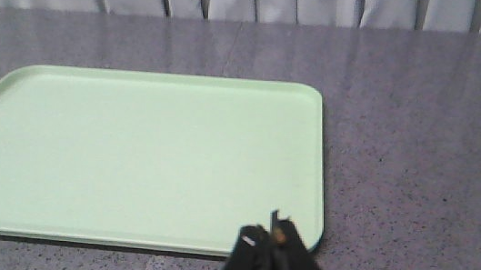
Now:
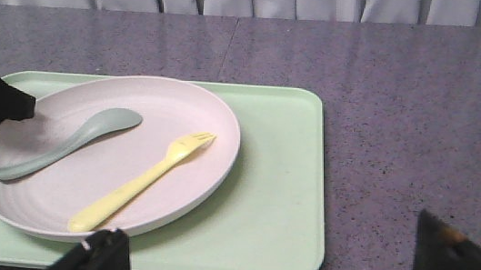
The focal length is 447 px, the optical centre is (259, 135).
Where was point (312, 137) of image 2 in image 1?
[312, 128]
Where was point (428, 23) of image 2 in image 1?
[424, 28]
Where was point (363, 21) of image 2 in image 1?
[361, 26]
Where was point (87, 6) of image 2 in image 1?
[97, 10]
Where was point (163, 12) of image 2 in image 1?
[169, 16]
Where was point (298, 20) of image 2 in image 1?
[299, 25]
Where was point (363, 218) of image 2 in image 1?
[360, 200]
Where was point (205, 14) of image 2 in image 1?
[210, 18]
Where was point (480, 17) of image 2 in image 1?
[474, 24]
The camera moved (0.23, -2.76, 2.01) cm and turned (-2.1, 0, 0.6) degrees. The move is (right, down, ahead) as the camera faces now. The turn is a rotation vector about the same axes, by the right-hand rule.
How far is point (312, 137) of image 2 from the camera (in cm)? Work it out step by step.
Match in image 1: (312, 128)
Lens distortion: small
Without the rotation = (312, 128) rotated by (2.1, 0, -0.6) degrees = (312, 111)
Disparity in y = 111 - 137 = -26 px
Pixels from centre = 111 - 135 = -24 px
Depth = (focal length × move down - pixels from centre × move ahead) / disparity = (447 × (-2.76) - (-24) × 2.01) / (-26) = (-1233.72 - (-48.24)) / (-26) = -1185.48 / (-26) = 45.6 cm
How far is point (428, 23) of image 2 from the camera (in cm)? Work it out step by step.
Match in image 1: (424, 28)
Lens distortion: small
Without the rotation = (424, 28) rotated by (2.1, 0, -0.6) degrees = (424, 9)
Disparity in y = 9 - 23 = -14 px
Pixels from centre = 9 - 135 = -126 px
Depth = (focal length × move down - pixels from centre × move ahead) / disparity = (447 × (-2.76) - (-126) × 2.01) / (-14) = (-1233.72 - (-253.26)) / (-14) = -980.46 / (-14) = 70.0 cm
